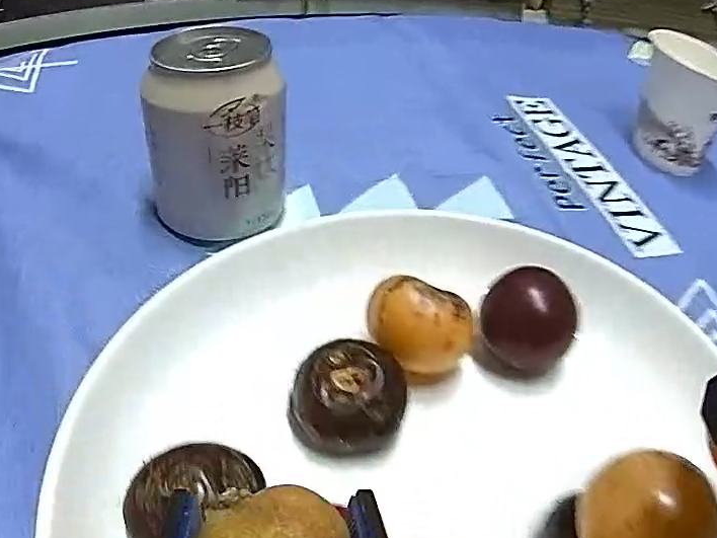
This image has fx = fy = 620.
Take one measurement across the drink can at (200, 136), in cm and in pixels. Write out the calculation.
True span ~ 6.2 cm
Opposite edges: (145, 136), (285, 136)
Span in pixels = 285 - 145 = 140 px
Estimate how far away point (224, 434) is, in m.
0.216
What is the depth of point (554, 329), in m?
0.214
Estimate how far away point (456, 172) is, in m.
0.337
